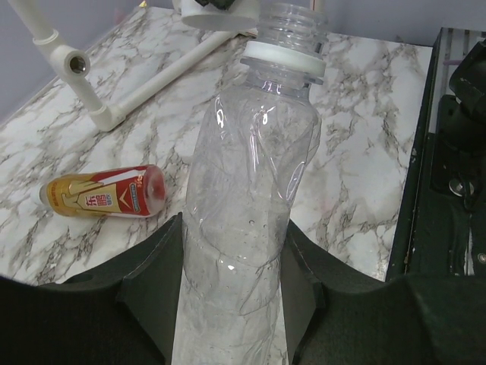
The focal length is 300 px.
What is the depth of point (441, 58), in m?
0.558
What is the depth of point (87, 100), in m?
0.469
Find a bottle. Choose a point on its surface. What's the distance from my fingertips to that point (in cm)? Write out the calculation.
Where the fingertips would meet: pixel (232, 224), depth ≈ 14.9 cm
Bottle: pixel (130, 192), depth ≈ 37.0 cm
Ahead = object depth - fingertip depth = 37.0 - 14.9 = 22.1 cm
Right of the fingertips ≈ -13.6 cm
Down from the fingertips ≈ -1.2 cm
Distance = sqrt(ahead^2 + right^2 + down^2) = sqrt(22.1^2 + (-13.6)^2 + (-1.2)^2) = 26.0 cm
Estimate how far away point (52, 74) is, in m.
0.647
